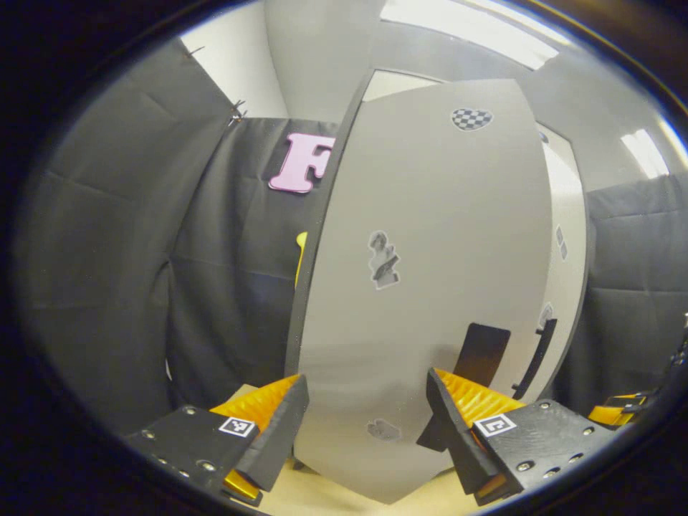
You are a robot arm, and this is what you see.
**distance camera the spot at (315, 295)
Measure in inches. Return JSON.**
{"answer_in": 11.4}

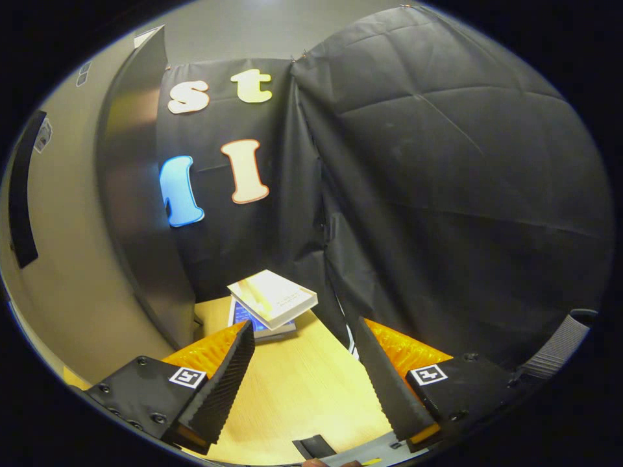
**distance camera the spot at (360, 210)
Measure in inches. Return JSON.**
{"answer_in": 28.0}

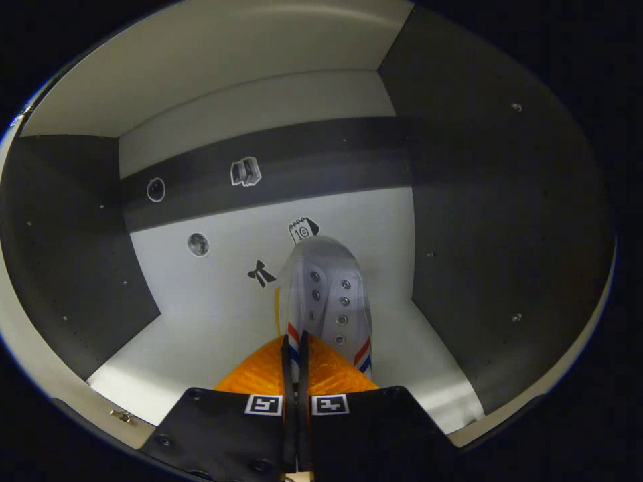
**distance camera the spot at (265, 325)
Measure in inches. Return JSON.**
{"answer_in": 12.3}

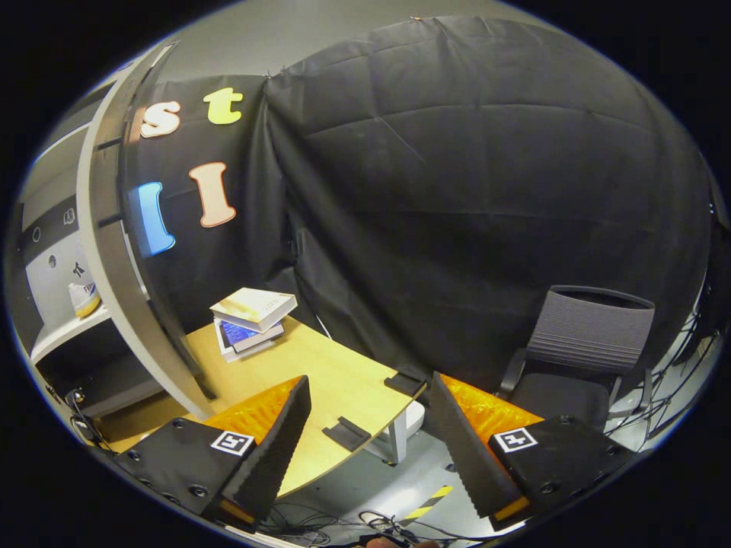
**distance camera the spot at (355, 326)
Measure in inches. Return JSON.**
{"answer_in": 39.2}

